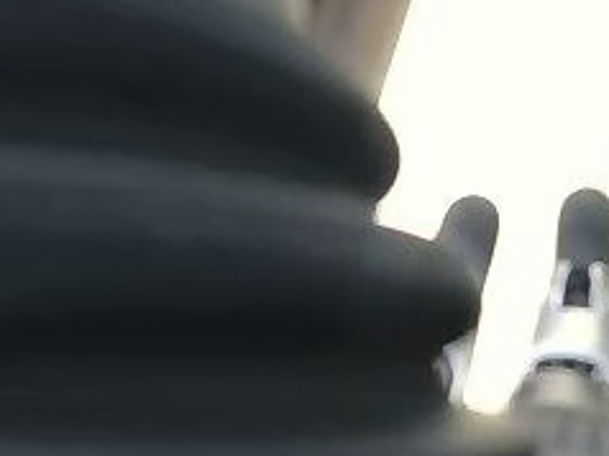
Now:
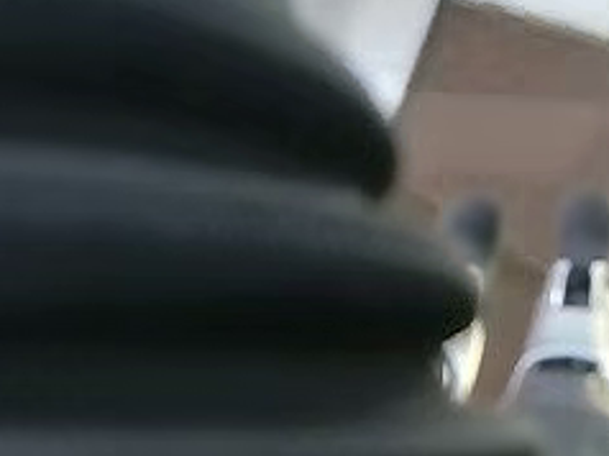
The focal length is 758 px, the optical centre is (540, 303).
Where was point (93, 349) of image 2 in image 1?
on the gripper
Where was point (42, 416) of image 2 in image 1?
on the gripper
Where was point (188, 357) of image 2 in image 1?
on the gripper
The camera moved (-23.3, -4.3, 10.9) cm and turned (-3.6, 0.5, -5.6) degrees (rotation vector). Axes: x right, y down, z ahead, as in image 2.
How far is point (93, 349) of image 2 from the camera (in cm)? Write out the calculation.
In image 1: it moves with the camera, so can't triangulate
Estimated depth ~ 5.3 cm
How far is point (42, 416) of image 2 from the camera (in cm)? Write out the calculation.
In image 1: it moves with the camera, so can't triangulate
Estimated depth ~ 5.0 cm
